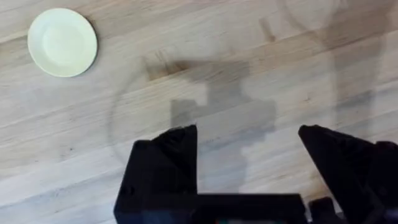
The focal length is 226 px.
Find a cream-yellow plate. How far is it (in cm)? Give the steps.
Location: (63, 42)
Endpoints: (27, 43), (97, 43)
Size in pixels = 97 − 27 = 70 px
Real size ≈ 12.0 cm
Depth = focal length × real size / size in pixels = 226 × 12.0 / 70 = 38.7 cm
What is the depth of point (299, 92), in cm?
41.9
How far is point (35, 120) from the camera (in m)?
0.407
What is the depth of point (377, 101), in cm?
42.6
